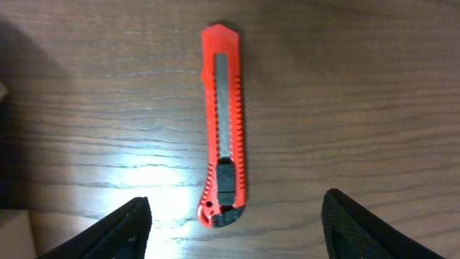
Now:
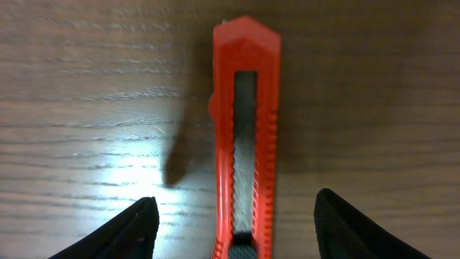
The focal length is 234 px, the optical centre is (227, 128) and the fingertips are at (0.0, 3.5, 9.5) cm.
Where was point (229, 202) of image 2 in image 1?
[214, 135]
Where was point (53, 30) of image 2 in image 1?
[115, 36]
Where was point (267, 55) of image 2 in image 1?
[230, 43]
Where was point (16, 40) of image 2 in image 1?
[93, 43]
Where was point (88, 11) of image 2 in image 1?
[134, 26]
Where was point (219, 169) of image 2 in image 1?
[208, 114]
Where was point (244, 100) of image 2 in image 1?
[220, 70]
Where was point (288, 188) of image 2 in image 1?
[253, 129]
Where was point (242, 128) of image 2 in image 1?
[220, 86]
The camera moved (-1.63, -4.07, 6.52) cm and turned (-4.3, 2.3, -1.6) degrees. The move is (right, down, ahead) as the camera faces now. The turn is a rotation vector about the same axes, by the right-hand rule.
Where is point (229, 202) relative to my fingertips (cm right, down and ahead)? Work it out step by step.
Same point in image 1: (214, 135)
Lens distortion: small
With the camera's turn undone = (214, 135) rotated by (4.3, -2.3, 1.6) degrees = (205, 117)
Shift in y = 117 - 202 = -85 px
Pixels from centre = 117 - 128 = -11 px
Depth = (focal length · move down - pixels from centre · move ahead) / shift = (234 · (-4.07) - (-11) · 6.52) / (-85) = (-952.38 - (-71.72)) / (-85) = -880.66 / (-85) = 10.4 cm
Right of the camera = (x - centre x) · depth / focal length = (229 - 227) · 10.4 / 234 = 0.1 cm
Down from the camera = (y - centre y) · depth / focal length = (202 - 128) · 10.4 / 234 = 3.3 cm
Offset = (right, down, depth) - fingertips = (0.1, 3.3, 10.4) - (0.0, 3.5, 9.5) = (0.1, -0.2, 0.9) cm
Between the fingers? maybe
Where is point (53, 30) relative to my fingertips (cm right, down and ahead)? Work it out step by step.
Same point in image 1: (115, 36)
Lens distortion: small
With the camera's turn undone = (115, 36) rotated by (4.3, -2.3, 1.6) degrees = (102, 9)
Shift in x = 102 - 53 = 49 px
Pixels from centre = 102 - 227 = -125 px
Depth = (focal length · move right - pixels from centre · move ahead) / shift = (234 · (-1.63) - (-125) · 6.52) / 49 = (-381.42 - (-815)) / 49 = 433.58 / 49 = 8.8 cm
Right of the camera = (x - centre x) · depth / focal length = (53 - 227) · 8.8 / 234 = -6.5 cm
Down from the camera = (y - centre y) · depth / focal length = (30 - 128) · 8.8 / 234 = -3.7 cm
Offset = (right, down, depth) - fingertips = (-6.5, -3.7, 8.8) - (0.0, 3.5, 9.5) = (-6.5, -7.2, -0.7) cm
Between the fingers? no
